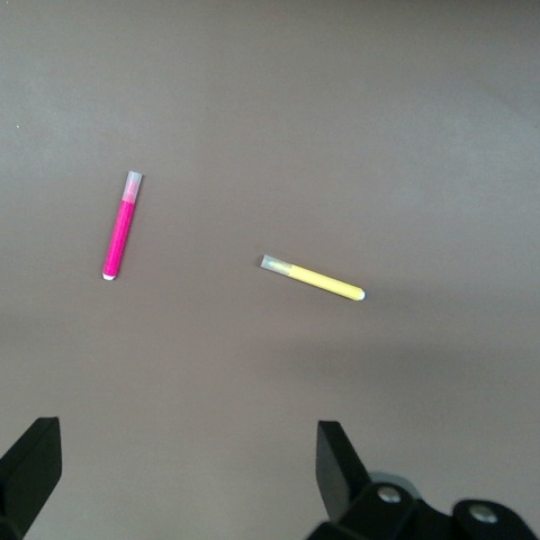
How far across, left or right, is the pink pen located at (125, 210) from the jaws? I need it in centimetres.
Estimate: 10.0 centimeters to the left.
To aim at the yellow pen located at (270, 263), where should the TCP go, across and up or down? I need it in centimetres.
Translate 7.3 centimeters to the right and 2.7 centimeters up.
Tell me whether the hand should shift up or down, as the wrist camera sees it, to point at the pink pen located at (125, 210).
Up, in the image.
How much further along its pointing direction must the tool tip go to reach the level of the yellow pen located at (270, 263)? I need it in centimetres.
Roughly 37.1 centimeters ahead of the tips.
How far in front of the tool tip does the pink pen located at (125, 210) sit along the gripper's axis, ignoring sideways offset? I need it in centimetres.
About 36.2 centimeters, forward only.
